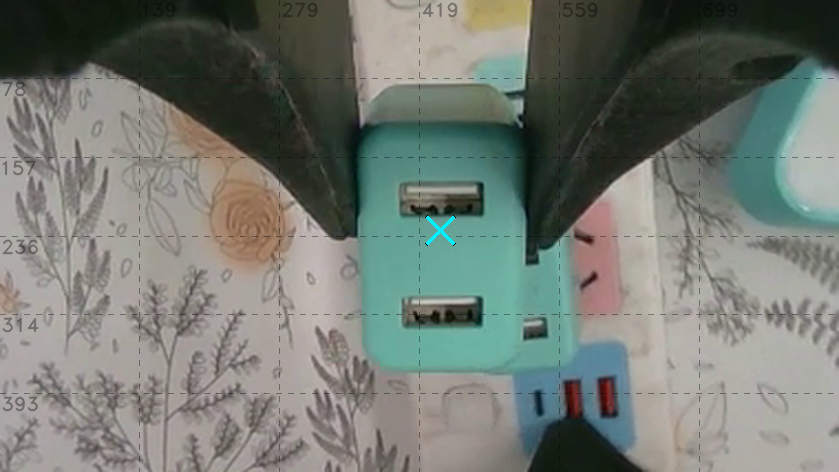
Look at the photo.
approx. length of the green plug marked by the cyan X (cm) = 4.5
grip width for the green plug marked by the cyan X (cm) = 2.5
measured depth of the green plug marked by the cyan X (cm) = 12.8
